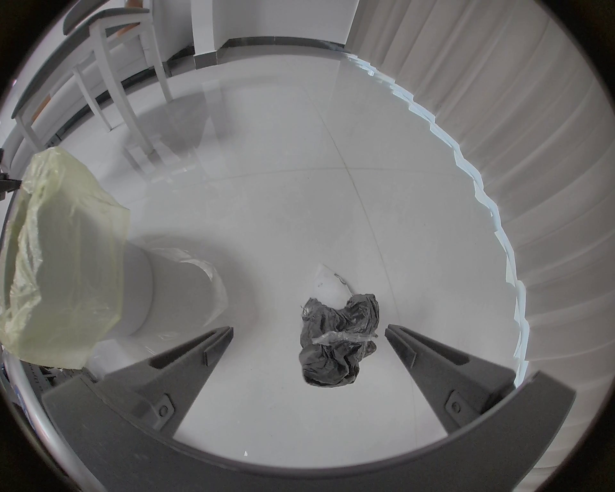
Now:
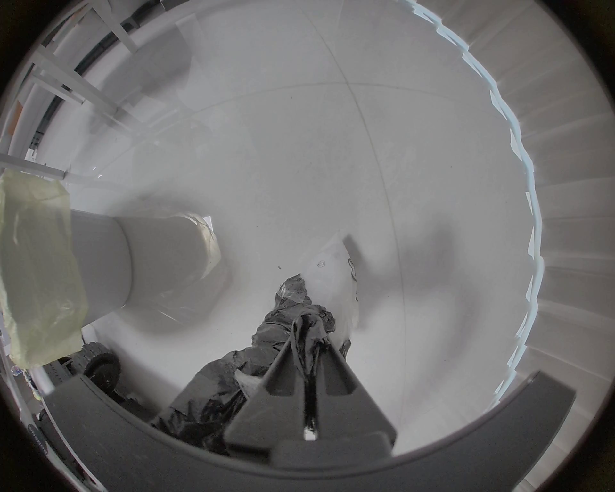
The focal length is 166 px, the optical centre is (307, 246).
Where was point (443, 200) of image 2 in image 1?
[421, 249]
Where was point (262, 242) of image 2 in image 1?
[287, 284]
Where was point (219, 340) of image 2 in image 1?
[237, 376]
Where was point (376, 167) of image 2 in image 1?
[370, 230]
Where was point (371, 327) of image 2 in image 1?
[378, 357]
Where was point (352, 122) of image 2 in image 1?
[351, 197]
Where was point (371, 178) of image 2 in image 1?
[367, 237]
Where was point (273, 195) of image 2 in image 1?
[296, 249]
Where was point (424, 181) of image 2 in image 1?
[405, 237]
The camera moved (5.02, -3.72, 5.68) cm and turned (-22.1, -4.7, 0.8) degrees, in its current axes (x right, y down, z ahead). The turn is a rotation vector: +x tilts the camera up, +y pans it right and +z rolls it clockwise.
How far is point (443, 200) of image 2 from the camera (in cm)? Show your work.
Same point in image 1: (421, 249)
Lens distortion: too large to triangulate
Estimated depth ≈ 23.5 cm
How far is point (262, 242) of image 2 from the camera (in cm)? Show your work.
Same point in image 1: (287, 284)
Lens distortion: small
Without the rotation = (287, 284) rotated by (22.1, 4.7, -0.8) degrees = (301, 219)
Disparity in x = 301 - 262 = 39 px
Pixels from centre = 301 - 307 = -6 px
Depth = (focal length · move right - pixels from centre · move ahead) / disparity = (166 · 5.02 - (-6) · 5.68) / 39 = (833.32 - (-34.08)) / 39 = 867.4 / 39 = 22.2 cm
